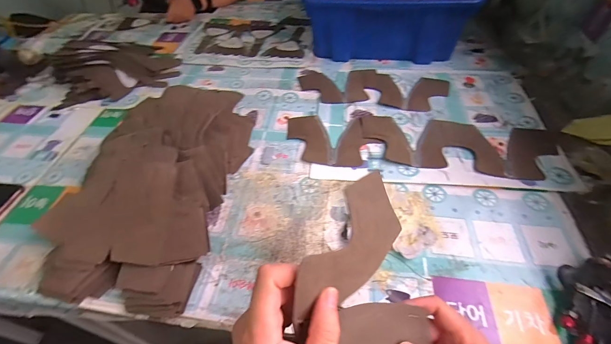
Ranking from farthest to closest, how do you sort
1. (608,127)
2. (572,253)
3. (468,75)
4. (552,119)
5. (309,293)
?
(468,75), (552,119), (608,127), (572,253), (309,293)

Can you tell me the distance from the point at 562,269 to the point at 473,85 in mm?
449

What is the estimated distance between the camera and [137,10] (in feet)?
4.326

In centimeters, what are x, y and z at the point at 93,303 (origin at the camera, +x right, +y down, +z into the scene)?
(-29.1, 18.0, 41.3)

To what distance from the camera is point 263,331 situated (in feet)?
0.687

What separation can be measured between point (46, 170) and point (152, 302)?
41.0cm

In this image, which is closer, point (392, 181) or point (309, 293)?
point (309, 293)

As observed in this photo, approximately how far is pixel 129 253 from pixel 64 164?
13.08 inches

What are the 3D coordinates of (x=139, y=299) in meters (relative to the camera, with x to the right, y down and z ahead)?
(-0.219, 0.168, 0.398)

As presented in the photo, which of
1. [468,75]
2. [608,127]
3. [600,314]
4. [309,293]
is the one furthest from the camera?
[468,75]

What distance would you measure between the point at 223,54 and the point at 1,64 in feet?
1.868

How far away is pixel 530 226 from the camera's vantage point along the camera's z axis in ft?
1.489

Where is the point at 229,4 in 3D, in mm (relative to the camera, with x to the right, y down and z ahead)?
(-285, -633, 1138)

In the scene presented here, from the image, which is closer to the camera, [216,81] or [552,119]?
[552,119]

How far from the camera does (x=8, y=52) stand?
2.628ft

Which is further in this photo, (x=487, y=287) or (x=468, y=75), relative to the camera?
(x=468, y=75)

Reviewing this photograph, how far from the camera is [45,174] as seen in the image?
0.586 meters

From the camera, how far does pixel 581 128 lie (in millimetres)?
552

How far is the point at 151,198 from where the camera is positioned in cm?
42.3

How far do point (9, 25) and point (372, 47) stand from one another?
1453 mm

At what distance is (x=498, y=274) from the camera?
0.413 meters

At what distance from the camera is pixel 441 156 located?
22.09 inches

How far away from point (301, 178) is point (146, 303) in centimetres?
30.1
